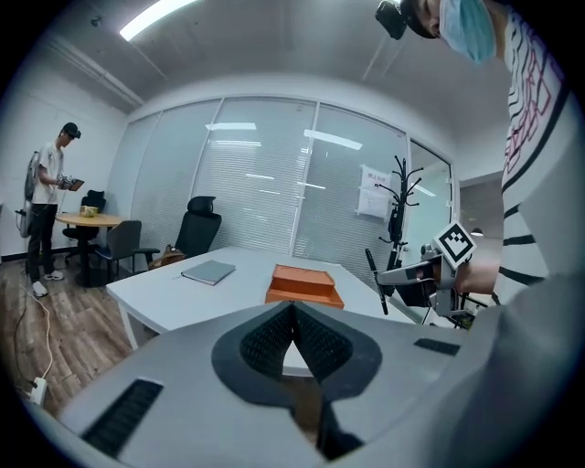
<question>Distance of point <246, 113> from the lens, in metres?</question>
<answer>1.173 m from the camera.</answer>
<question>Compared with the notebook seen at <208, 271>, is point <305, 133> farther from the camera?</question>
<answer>yes</answer>
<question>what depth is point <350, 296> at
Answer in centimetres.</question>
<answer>Looks like 56.7 cm.</answer>
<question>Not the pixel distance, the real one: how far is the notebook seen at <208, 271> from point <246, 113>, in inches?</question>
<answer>I'd say 63.3 in.</answer>
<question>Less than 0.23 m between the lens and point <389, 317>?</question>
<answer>no</answer>
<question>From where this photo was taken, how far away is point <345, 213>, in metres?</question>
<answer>It's roughly 1.222 m from the lens.</answer>
